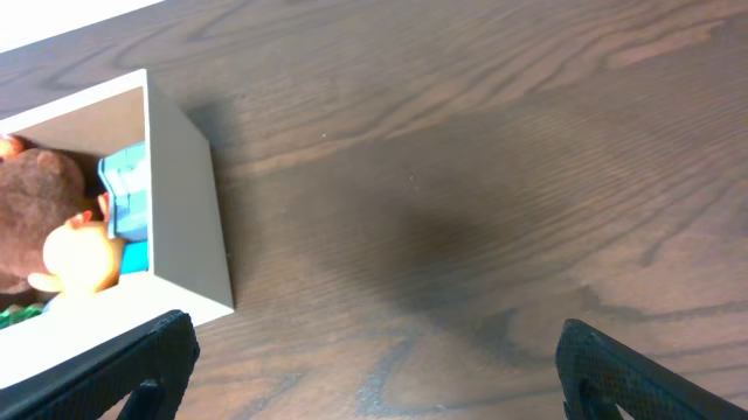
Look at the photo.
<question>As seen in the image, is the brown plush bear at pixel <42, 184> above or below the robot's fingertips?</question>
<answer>above</answer>
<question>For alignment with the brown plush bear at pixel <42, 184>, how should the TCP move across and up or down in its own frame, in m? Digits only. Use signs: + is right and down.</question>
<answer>(-0.256, 0.033)</answer>
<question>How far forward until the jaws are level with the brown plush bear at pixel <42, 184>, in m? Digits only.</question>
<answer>0.200</answer>
